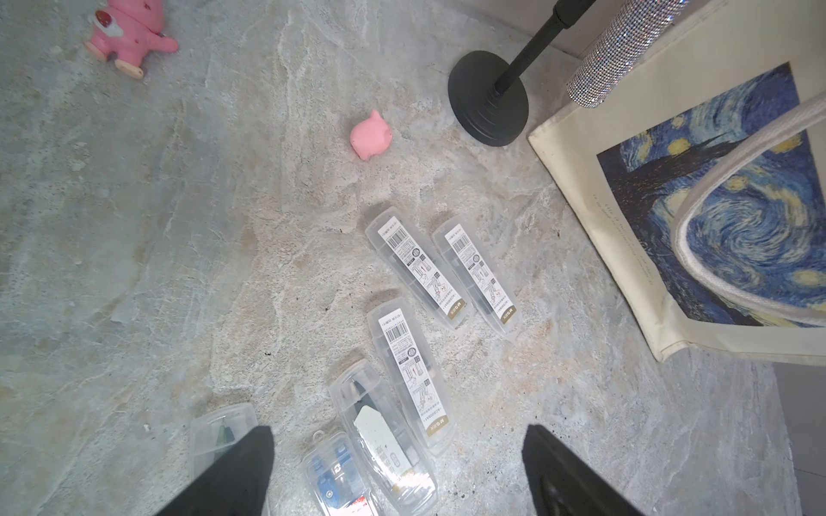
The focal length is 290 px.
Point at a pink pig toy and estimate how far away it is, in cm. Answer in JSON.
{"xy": [371, 135], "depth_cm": 27.8}
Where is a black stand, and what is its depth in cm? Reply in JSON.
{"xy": [486, 90], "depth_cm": 34.8}
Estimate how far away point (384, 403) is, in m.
0.264
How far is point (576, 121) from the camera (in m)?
0.337
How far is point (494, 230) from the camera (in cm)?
34.0
